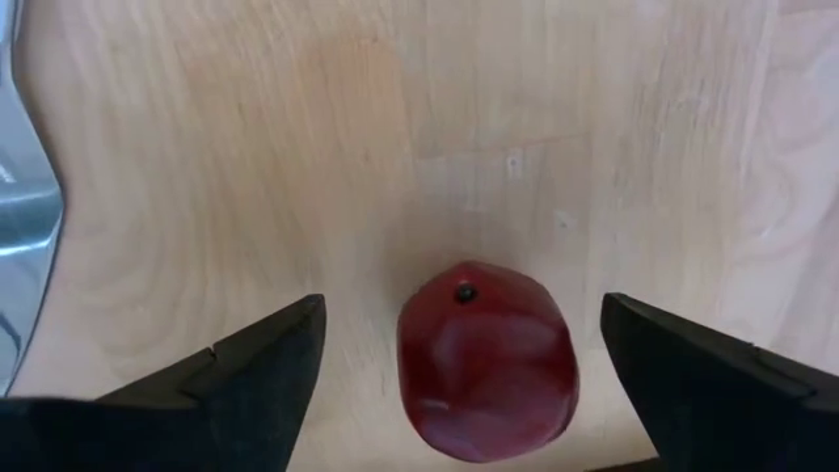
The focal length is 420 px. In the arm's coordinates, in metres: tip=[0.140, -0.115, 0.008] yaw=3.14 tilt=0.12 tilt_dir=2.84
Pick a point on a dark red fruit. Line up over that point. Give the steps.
Dark red fruit: pixel (488, 361)
Spot straight below the gripper: (462, 310)
Offset right in the image ≈ 0.003 m
Offset up in the image ≈ -0.004 m
Image right, in the arm's axes = (cos(yaw), sin(yaw)) = (cos(3.14), sin(3.14)) = (-1.000, 0.002)
Image up, in the arm's axes = (-sin(yaw), cos(yaw)) = (-0.002, -1.000)
Move = offset right × image right + offset up × image up = 0.003 × (-1.000, 0.002) + (-0.004) × (-0.002, -1.000) = (-0.003, 0.004) m
New position = tip + move = (0.140, -0.115) + (-0.003, 0.004) = (0.137, -0.111) m
Distance to move = √((-0.003)² + 0.004²) = 0.005 m
Already lined up (within 0.02 m)? 0.005 < 0.02, so yes
